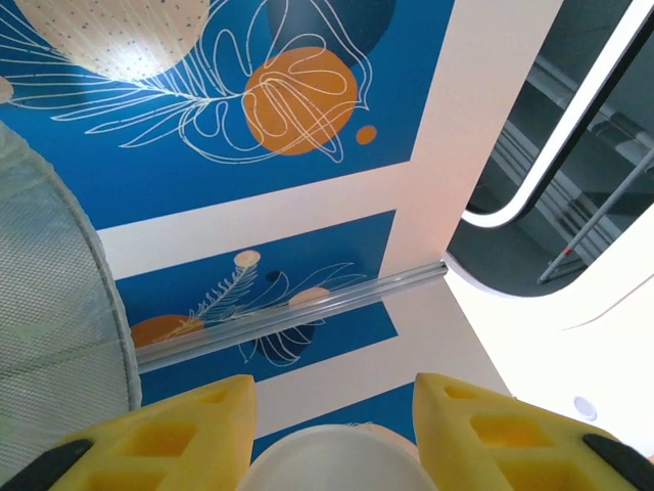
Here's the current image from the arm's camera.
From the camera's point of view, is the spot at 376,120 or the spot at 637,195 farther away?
The more distant is the spot at 637,195.
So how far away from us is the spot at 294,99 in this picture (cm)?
The spot at 294,99 sits about 52.9 centimeters away.
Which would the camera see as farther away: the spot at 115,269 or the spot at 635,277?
I think the spot at 635,277.
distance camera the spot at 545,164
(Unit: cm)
It's roughly 184.3 centimeters from the lens.
